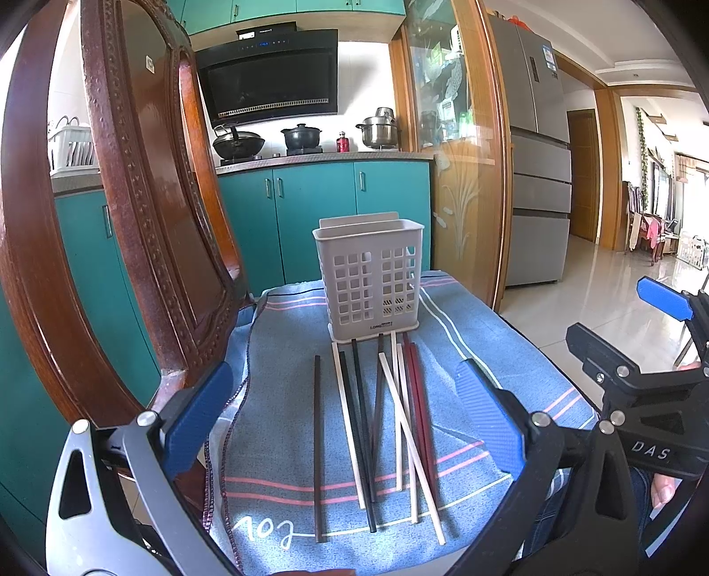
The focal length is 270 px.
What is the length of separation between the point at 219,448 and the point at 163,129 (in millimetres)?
339

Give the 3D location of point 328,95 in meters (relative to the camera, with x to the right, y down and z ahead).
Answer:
(-0.099, -1.243, 1.467)

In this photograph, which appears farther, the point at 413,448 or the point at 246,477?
the point at 413,448

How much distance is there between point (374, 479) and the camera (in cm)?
18.1

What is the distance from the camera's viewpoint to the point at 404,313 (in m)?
0.387

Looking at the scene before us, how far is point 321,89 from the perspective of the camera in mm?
1421

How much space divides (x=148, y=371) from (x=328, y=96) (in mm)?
1803

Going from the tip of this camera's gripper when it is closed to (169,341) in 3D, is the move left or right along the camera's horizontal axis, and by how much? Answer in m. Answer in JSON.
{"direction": "left", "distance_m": 0.138}

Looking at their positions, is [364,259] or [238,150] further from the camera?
[238,150]

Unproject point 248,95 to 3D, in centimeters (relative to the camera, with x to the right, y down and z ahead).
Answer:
(-61.6, -123.0, 136.4)

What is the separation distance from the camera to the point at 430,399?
10.23 inches

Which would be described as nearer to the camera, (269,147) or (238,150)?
(238,150)

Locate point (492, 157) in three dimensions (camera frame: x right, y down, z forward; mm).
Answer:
(550, -471, 814)

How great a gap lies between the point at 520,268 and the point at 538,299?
22.6 centimetres

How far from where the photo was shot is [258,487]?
6.48 inches

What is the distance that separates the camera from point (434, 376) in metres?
0.291

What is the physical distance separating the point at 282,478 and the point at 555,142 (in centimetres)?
201.0

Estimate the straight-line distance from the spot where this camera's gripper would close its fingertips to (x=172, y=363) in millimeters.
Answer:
150

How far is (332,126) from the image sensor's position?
1.628 metres

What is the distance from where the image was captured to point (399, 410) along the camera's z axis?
0.250 m

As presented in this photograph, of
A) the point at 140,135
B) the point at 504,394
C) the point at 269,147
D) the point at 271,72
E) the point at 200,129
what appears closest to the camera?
the point at 504,394

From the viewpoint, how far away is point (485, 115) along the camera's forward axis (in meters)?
0.779

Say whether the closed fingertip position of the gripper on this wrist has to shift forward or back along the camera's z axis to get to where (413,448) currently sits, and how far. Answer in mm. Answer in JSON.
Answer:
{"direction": "forward", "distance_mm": 74}

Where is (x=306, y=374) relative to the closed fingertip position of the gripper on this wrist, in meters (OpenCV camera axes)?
(-0.045, 0.073, 0.186)

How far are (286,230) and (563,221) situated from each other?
174.8cm

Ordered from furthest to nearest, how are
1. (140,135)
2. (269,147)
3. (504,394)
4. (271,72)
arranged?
(269,147)
(271,72)
(140,135)
(504,394)

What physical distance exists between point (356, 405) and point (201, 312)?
0.188 metres
